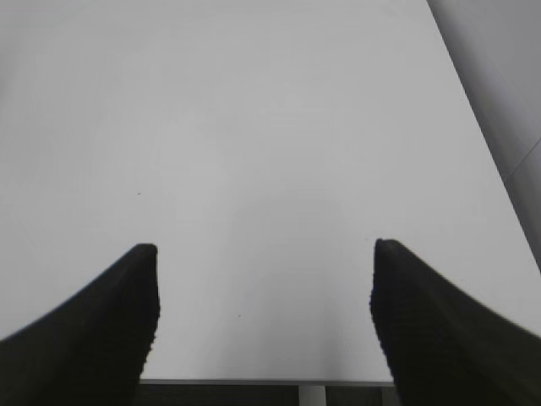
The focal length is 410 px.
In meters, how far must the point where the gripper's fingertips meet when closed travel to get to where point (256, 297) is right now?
0.235

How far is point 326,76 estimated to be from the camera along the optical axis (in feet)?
1.706

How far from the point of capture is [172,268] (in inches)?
14.00

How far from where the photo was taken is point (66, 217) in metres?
0.377

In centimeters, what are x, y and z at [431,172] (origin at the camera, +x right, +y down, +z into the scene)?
(16.7, -1.5, 43.8)

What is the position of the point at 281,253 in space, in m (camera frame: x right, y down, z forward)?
(0.009, 0.059, 0.371)

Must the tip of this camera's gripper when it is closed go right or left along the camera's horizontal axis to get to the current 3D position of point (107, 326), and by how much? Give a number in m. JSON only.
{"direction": "left", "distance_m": 0.032}

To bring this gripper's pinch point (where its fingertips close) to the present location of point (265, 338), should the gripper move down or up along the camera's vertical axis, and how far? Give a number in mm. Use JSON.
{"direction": "down", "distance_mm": 94}

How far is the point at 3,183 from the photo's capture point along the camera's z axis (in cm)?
39.4

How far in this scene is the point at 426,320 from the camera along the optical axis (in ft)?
0.286

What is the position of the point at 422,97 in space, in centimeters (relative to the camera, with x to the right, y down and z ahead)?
(18.3, -10.9, 50.8)

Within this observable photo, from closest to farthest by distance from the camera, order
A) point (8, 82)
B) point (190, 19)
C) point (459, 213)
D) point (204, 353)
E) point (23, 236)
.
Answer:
point (204, 353)
point (23, 236)
point (459, 213)
point (8, 82)
point (190, 19)

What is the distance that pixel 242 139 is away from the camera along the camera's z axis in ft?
1.470

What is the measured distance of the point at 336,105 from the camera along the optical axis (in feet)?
1.607

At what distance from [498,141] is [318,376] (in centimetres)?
38.4

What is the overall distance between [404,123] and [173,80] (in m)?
0.276

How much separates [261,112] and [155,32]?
7.78 inches

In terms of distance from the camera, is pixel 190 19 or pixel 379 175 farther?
pixel 190 19

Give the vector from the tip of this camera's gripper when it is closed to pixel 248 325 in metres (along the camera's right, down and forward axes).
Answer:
(-0.018, 0.085, 0.211)

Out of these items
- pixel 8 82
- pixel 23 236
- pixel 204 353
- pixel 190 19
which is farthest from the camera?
pixel 190 19

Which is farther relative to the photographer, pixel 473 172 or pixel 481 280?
pixel 473 172

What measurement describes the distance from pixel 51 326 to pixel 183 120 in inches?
15.67

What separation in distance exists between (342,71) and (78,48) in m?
0.331

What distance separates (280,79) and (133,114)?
17.9 cm

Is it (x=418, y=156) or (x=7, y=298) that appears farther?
(x=418, y=156)

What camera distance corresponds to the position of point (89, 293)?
89 mm

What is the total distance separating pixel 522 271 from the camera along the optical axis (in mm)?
377
